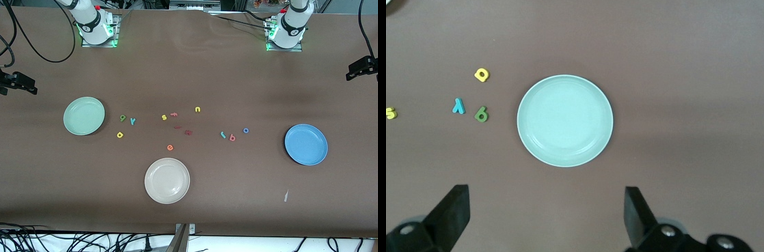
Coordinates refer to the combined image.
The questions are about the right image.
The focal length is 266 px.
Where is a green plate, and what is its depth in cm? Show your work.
Position in the image: (565, 119)
Endpoints: (516, 120), (613, 120)
Apparent span = 613 - 516 = 97 px
Physical span: about 19.8 cm
Depth = focal length * physical span / apparent span = 266 * 19.8 / 97 = 54.3 cm
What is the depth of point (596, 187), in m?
0.60
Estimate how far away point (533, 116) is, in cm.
56.5
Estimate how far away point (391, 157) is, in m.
0.60
